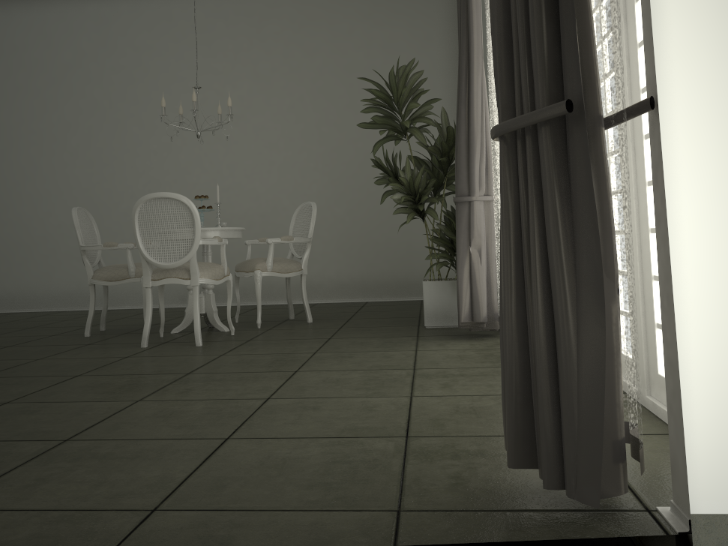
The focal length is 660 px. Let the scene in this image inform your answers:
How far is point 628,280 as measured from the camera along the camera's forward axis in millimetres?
1630

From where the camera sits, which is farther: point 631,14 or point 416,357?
point 416,357

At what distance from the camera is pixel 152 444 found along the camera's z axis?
2.31 m

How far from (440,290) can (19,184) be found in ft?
19.0

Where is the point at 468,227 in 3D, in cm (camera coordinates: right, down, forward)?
(70, -30, 439)

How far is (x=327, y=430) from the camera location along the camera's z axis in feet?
7.84

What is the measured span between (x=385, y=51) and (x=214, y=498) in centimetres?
658

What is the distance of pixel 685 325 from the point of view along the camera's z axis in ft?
5.15

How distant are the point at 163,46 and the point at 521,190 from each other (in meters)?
7.17

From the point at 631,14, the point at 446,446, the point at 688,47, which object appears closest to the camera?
the point at 688,47

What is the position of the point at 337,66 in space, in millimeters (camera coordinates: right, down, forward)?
(-309, -2424, 7589)

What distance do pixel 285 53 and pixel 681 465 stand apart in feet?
23.0

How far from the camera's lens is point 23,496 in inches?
73.3

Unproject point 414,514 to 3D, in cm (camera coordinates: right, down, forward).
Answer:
(12, 57, 164)

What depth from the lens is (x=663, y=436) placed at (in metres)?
2.18

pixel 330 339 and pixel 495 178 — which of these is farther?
pixel 330 339

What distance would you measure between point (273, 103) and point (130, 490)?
251 inches

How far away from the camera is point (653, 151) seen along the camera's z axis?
5.04 ft

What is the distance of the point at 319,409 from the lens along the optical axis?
8.89 ft

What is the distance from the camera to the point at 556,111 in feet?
4.93

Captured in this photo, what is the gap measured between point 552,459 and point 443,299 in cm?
343

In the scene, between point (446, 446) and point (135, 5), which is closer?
point (446, 446)

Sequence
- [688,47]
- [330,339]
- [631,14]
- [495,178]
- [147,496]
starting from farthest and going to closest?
[330,339] → [495,178] → [631,14] → [147,496] → [688,47]
